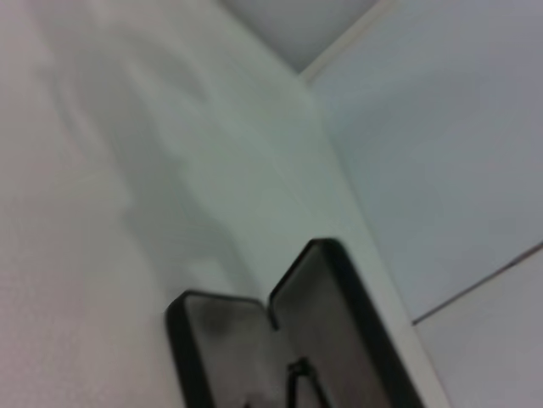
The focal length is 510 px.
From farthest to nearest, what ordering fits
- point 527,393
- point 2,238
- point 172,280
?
point 527,393, point 172,280, point 2,238

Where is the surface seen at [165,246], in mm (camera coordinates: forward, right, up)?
(269, -59, -22)

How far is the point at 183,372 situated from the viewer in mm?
227

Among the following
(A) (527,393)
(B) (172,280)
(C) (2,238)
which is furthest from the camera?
(A) (527,393)

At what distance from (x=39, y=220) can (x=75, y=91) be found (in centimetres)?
9.7

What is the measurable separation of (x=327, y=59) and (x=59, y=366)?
486mm

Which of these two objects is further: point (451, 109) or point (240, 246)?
point (451, 109)

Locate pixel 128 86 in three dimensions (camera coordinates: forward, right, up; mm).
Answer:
(327, -94, 75)

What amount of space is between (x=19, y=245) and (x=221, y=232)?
0.432ft

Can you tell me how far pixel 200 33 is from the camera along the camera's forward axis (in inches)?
18.56

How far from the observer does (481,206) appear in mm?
440

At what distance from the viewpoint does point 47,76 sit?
27.2 centimetres

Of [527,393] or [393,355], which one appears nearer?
[393,355]

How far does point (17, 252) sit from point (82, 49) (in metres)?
0.16

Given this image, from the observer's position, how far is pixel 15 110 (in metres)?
0.24

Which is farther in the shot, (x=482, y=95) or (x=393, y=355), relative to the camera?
(x=482, y=95)

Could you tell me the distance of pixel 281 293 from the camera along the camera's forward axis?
273 mm

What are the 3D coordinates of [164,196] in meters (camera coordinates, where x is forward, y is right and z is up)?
(0.292, -0.064, 0.005)

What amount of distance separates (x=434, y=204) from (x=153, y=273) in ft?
0.97

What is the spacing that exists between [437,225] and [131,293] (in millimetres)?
310

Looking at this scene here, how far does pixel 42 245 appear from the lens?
0.21 meters

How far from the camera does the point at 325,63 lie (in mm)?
596

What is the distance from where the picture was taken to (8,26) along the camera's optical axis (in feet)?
0.89
